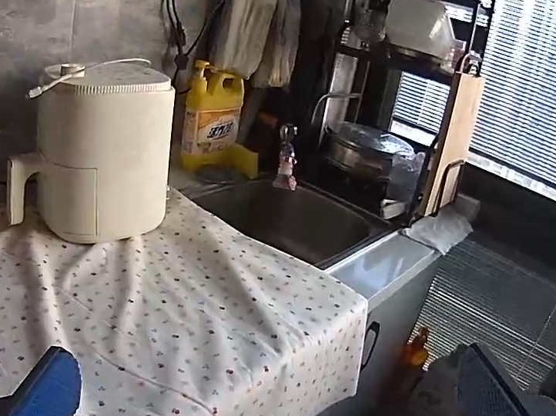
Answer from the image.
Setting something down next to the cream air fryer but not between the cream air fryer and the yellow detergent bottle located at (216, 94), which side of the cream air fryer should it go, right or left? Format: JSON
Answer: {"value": "left"}
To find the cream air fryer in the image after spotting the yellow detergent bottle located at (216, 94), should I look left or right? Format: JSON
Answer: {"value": "left"}
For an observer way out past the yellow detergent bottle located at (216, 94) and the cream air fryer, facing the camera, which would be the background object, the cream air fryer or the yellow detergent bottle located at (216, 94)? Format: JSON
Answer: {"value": "the cream air fryer"}
